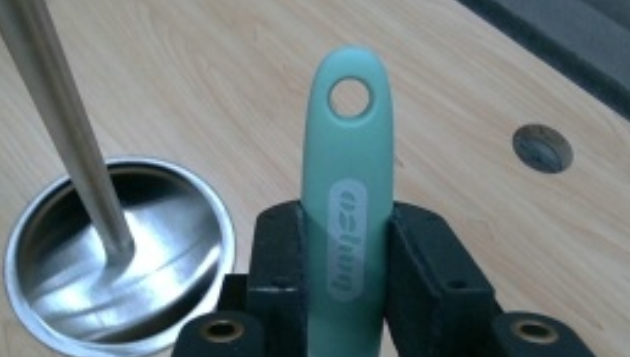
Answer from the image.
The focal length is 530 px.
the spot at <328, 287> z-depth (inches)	4.1
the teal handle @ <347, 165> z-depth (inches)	3.8
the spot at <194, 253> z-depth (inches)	13.8
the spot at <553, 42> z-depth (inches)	57.4
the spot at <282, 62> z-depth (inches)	18.0
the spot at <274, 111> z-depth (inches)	16.8
